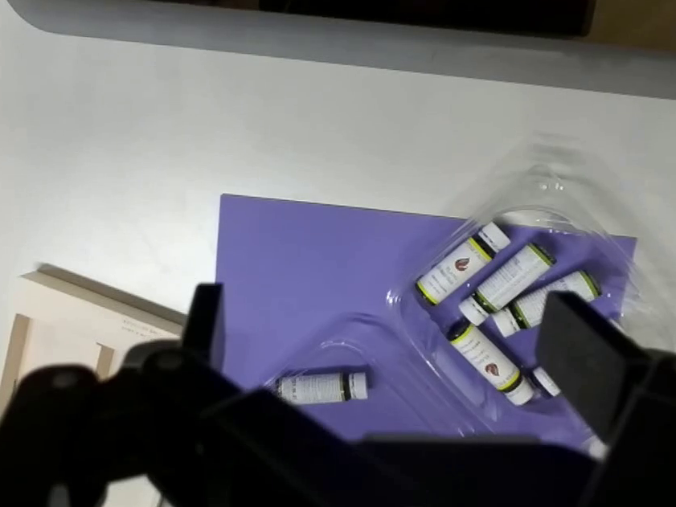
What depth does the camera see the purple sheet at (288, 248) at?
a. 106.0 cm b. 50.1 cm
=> b
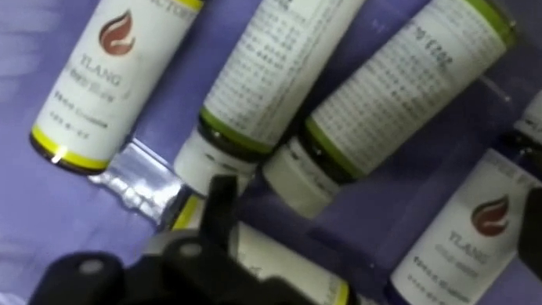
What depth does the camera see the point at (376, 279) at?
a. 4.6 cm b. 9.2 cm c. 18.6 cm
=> c
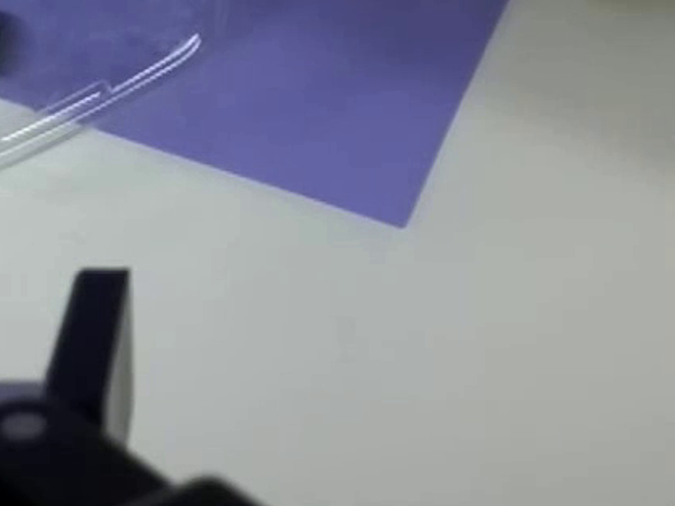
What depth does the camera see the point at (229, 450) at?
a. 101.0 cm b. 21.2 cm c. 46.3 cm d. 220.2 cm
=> c
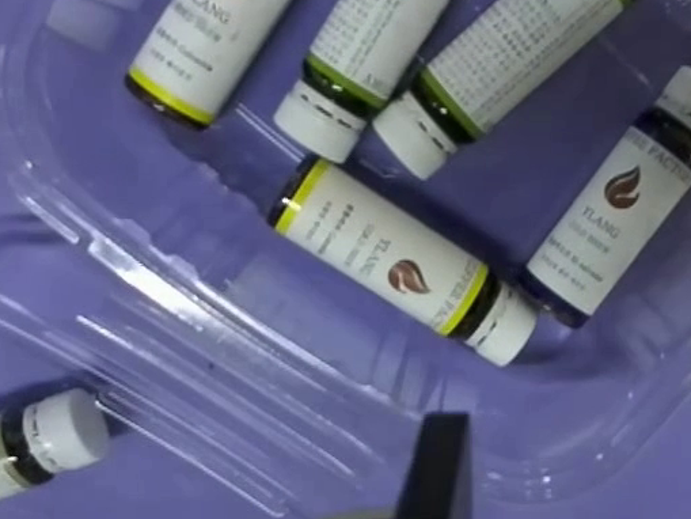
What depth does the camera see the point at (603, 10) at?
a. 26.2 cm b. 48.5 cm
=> a
